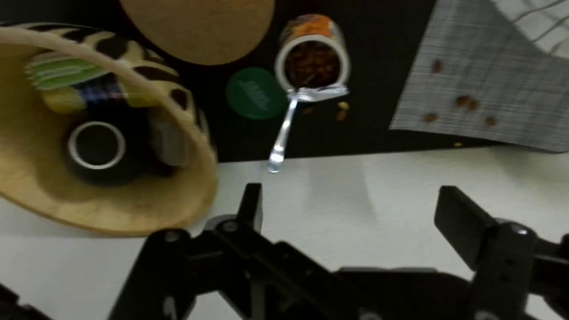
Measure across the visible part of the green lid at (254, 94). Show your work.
Actual size ~ 8.4 cm
Edges: (238, 71), (270, 117)
Apparent size = sqrt((270 - 238)**2 + (117 - 71)**2) = 56 px
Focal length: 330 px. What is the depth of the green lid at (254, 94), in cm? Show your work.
Distance = focal length * actual size / apparent size = 330 * 8.4 / 56 = 49.5 cm
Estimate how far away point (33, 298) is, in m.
0.461
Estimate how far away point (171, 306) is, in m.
0.082
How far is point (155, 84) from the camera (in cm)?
30.4
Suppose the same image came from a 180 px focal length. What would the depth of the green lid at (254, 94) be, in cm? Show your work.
Distance = focal length * actual size / apparent size = 180 * 8.4 / 56 = 27.0 cm
